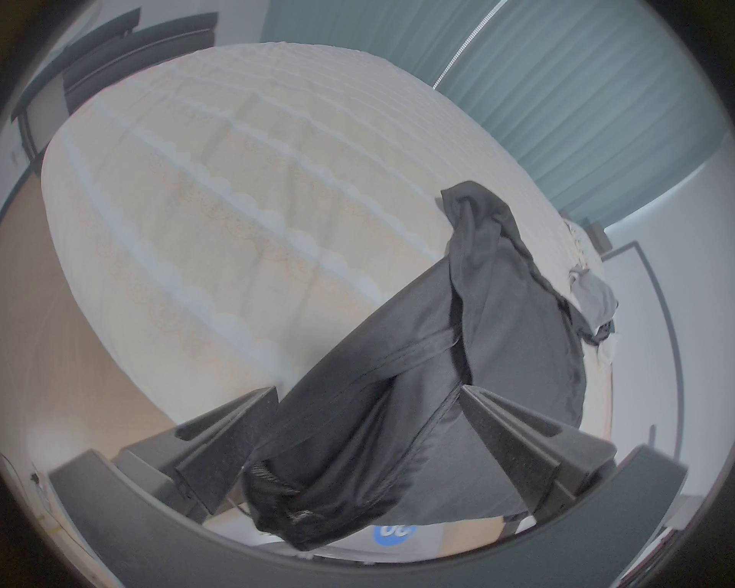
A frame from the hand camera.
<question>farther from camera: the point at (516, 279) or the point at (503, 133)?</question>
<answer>the point at (503, 133)</answer>
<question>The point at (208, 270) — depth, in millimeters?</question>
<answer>about 105mm</answer>
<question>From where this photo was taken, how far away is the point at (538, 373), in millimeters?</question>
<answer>about 216mm</answer>
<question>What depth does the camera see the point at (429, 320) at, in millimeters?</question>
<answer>about 154mm</answer>
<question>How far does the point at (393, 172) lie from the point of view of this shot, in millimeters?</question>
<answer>about 214mm</answer>
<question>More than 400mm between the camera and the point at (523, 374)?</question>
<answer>no</answer>
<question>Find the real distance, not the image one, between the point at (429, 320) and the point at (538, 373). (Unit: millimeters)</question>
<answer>about 223mm</answer>
